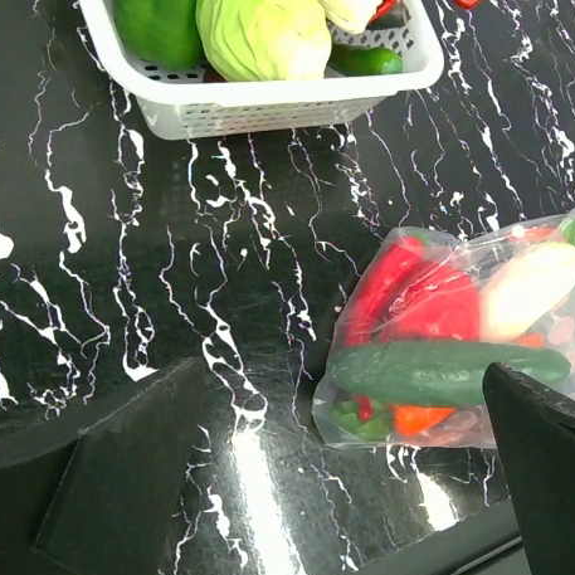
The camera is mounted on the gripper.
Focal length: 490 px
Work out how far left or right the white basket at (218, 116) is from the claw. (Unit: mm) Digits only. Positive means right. -100
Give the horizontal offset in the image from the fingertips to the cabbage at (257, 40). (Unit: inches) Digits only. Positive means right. -2.4
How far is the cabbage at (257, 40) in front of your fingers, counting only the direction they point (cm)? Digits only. 26.4
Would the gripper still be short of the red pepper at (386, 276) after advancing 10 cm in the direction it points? Yes
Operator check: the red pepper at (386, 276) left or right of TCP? right
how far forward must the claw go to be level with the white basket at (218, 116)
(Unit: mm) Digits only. 267
